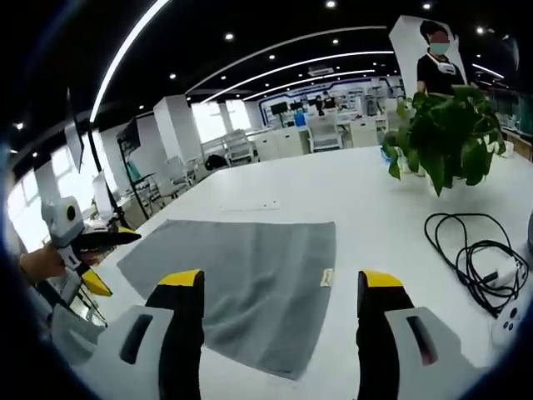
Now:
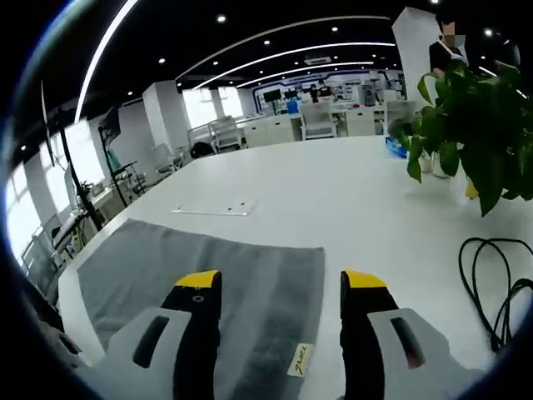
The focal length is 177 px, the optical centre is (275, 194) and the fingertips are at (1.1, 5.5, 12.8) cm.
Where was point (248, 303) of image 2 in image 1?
[287, 264]
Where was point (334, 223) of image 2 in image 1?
[340, 210]
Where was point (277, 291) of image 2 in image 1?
[306, 253]
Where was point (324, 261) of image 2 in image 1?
[335, 232]
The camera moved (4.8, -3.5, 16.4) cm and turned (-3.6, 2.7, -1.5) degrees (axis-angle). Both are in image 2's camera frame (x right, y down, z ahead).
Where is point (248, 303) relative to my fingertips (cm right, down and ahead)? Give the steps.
Same point in image 1: (287, 264)
Lens distortion: too large to triangulate
Depth ≈ 19.0 cm
Right of the camera ≈ -3.4 cm
Down from the camera ≈ 13.8 cm
From the fingertips = (right, down, depth) - fingertips = (-3.4, 13.8, 19.0) - (1.1, 5.5, 12.8) = (-4.5, 8.3, 6.2) cm
Between the fingers? no
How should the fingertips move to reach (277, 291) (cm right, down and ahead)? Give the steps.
Same point in image 1: (306, 253)
Lens distortion: too large to triangulate
Depth ≈ 20.1 cm
Right of the camera ≈ 0.3 cm
Down from the camera ≈ 12.3 cm
From the fingertips = (right, down, depth) - fingertips = (0.3, 12.3, 20.1) - (1.1, 5.5, 12.8) = (-0.8, 6.8, 7.3) cm
Between the fingers? no
